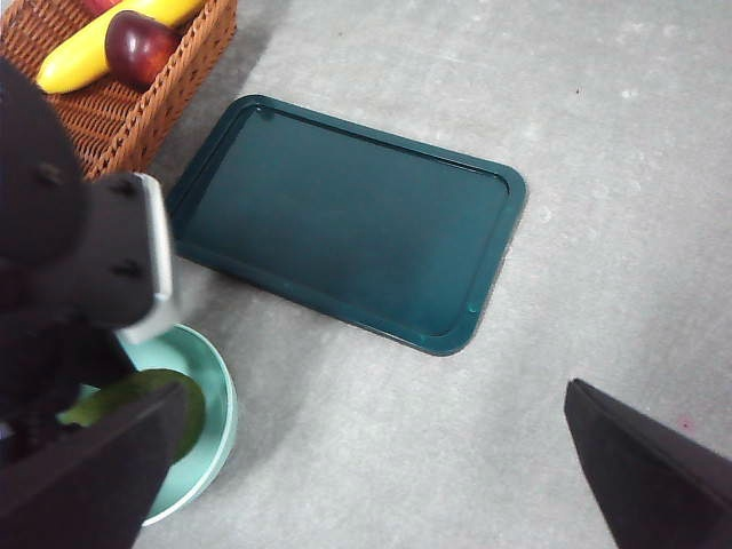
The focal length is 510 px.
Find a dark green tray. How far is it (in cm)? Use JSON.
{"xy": [342, 216], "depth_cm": 41.1}
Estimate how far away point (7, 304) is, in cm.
15.1
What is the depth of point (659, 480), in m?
0.09
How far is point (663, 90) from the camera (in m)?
0.43
